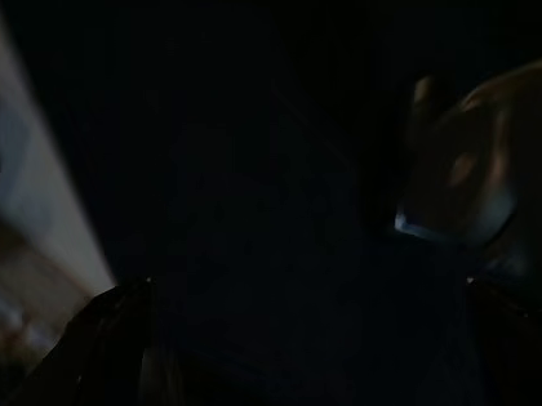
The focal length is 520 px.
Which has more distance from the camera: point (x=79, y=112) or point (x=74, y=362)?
point (x=79, y=112)
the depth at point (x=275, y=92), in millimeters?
606
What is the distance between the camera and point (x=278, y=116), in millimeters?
609
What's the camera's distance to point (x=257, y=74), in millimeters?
605
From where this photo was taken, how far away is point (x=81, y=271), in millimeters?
630
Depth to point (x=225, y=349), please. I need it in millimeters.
642
